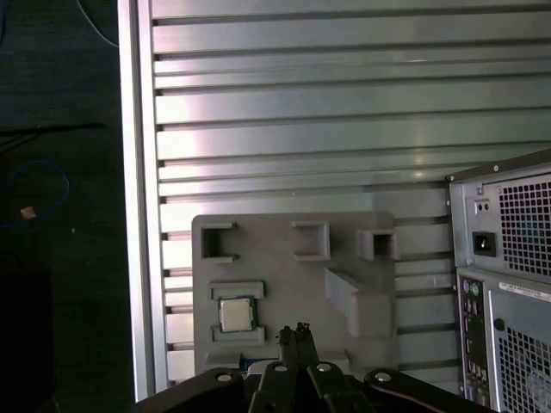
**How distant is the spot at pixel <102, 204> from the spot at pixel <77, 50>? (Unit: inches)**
roughly 22.7 inches

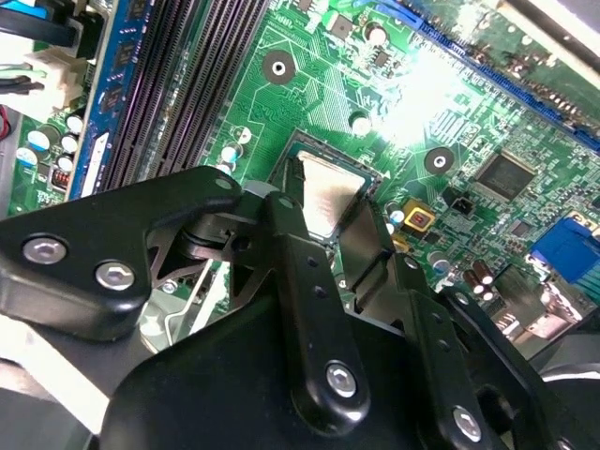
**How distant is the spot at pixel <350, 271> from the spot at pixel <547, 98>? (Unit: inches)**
roughly 3.4 inches

